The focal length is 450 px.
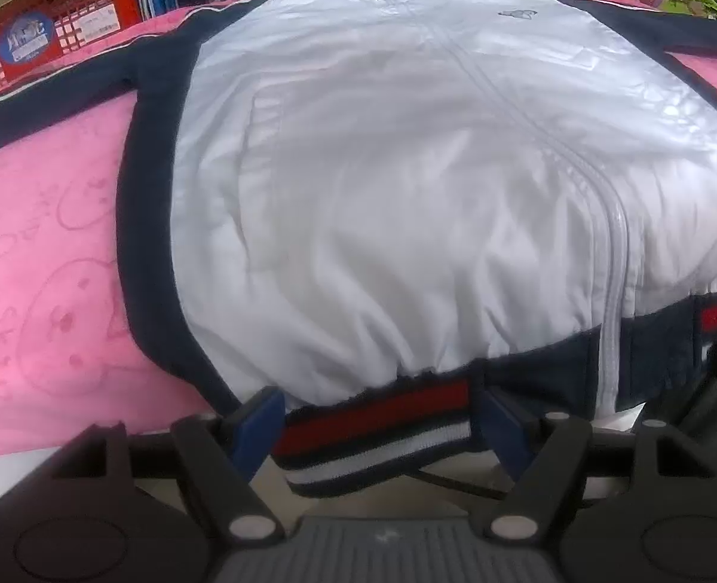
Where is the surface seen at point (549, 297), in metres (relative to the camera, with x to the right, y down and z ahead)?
(0.073, 0.002, 0.160)

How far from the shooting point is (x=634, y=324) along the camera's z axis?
0.588ft

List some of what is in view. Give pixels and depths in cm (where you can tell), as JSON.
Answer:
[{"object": "white jacket", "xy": [416, 189], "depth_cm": 16.8}, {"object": "pink blanket", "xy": [15, 273], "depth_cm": 18.9}, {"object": "red crate", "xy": [39, 33]}]

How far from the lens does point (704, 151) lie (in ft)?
0.69

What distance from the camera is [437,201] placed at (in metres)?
0.17

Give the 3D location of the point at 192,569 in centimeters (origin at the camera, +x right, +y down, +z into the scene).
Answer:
(-2.4, 3.9, 5.1)

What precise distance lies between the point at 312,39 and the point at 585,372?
1.006 feet

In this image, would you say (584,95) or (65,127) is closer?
(584,95)

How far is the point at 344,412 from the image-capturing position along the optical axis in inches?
6.28

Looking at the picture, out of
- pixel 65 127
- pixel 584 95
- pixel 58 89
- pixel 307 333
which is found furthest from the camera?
pixel 58 89

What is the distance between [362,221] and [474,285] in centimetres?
4.6

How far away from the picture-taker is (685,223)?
0.556ft

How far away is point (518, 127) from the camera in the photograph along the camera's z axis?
21.1 cm

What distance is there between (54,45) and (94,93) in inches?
12.31

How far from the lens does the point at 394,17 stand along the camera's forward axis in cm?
36.0

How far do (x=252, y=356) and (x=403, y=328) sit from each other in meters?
0.05

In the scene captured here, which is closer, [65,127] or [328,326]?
[328,326]

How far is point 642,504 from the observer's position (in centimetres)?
5.3
